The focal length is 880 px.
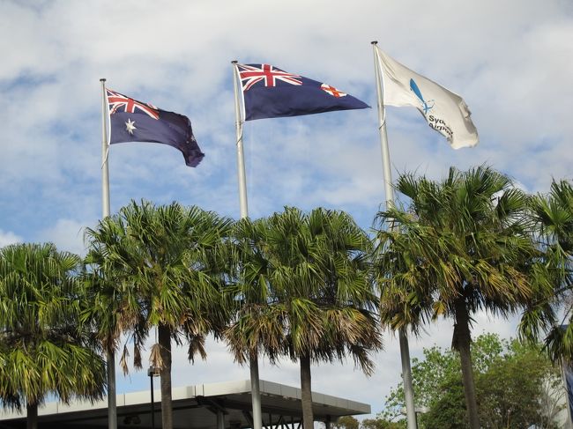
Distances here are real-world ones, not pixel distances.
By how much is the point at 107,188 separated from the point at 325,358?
28.1ft

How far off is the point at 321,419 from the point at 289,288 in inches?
820

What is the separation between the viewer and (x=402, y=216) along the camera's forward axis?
22750 millimetres

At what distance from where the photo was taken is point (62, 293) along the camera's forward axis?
24.1 metres

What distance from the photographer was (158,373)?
23.4 m

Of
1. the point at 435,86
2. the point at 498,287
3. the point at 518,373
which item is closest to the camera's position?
the point at 498,287

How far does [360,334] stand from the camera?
2244 centimetres

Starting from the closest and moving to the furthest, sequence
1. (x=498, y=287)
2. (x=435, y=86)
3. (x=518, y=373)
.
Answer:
(x=498, y=287)
(x=435, y=86)
(x=518, y=373)

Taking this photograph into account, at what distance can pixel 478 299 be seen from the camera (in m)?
22.5

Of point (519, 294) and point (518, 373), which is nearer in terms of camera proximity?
point (519, 294)

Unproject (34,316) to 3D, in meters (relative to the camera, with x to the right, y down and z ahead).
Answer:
(-6.72, 2.73, 23.55)

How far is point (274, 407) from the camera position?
3553 centimetres

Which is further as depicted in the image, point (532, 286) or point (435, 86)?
point (435, 86)

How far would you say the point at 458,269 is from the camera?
21.6m

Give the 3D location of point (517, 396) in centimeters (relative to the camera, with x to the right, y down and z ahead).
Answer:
(1445, 1139, 5509)

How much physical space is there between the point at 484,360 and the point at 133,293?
42713 millimetres

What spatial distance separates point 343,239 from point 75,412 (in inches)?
535

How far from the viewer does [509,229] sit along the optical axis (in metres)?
22.5

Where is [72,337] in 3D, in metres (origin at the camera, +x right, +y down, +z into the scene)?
(-5.85, 3.38, 24.16)

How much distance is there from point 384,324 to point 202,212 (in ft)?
19.5

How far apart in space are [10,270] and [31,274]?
61 cm

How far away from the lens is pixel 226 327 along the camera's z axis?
23578 mm

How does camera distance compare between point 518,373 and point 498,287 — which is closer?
point 498,287
